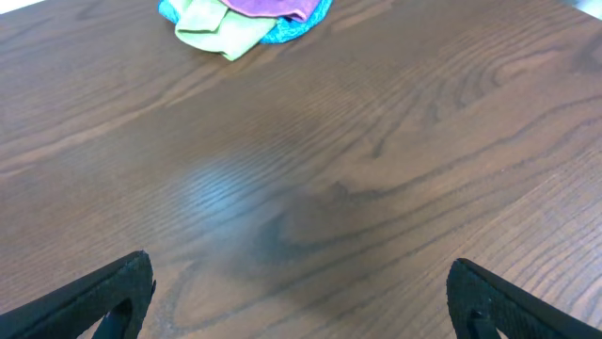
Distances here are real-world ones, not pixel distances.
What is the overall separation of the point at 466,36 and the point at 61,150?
473mm

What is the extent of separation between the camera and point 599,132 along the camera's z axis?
0.913 ft

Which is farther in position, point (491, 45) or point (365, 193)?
point (491, 45)

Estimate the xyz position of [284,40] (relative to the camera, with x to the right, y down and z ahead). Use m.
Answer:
(-0.017, -0.157, 0.378)

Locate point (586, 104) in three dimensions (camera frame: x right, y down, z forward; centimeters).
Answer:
(28.2, -6.2, 29.6)

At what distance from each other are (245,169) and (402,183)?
0.466 ft

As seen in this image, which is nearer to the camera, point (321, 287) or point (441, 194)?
point (321, 287)

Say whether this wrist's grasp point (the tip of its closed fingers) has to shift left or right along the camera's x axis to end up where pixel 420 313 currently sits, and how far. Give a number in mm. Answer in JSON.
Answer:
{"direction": "right", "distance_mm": 86}

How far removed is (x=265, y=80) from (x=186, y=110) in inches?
3.69

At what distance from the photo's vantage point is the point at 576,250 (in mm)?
225

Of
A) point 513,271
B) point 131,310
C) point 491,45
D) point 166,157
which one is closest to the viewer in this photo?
point 131,310

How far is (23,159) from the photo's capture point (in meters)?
0.314

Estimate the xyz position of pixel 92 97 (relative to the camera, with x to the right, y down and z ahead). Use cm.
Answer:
(-24.3, -8.3, 35.8)

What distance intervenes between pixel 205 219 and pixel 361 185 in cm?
13.8

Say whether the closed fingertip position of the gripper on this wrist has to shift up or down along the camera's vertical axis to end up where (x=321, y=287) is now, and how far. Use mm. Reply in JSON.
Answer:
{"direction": "down", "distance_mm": 54}

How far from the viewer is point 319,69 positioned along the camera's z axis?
35.2cm

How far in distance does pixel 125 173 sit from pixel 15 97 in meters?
0.214

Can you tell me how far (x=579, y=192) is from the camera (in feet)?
0.818

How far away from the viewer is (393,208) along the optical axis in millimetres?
254

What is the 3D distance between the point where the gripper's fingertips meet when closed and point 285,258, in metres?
0.149

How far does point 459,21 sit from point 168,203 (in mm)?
400

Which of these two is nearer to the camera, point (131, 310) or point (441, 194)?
point (131, 310)

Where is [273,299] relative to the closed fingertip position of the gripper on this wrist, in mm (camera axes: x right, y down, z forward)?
(-18, 62, 128)

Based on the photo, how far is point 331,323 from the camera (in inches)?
8.35

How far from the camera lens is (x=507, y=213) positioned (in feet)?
0.802

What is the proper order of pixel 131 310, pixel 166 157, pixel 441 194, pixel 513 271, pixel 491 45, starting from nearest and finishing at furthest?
pixel 131 310 → pixel 513 271 → pixel 441 194 → pixel 166 157 → pixel 491 45

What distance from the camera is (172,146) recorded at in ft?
1.008
